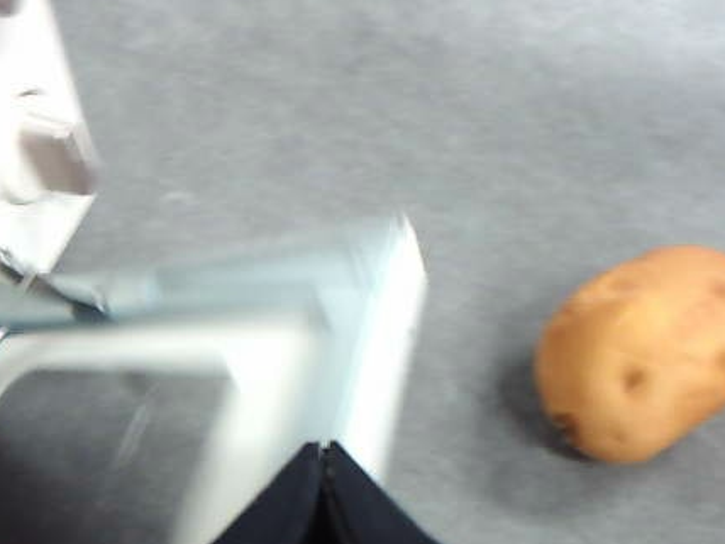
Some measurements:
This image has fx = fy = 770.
The left/right displacement of the potato relative to the tool tip is 0.108 metres right.
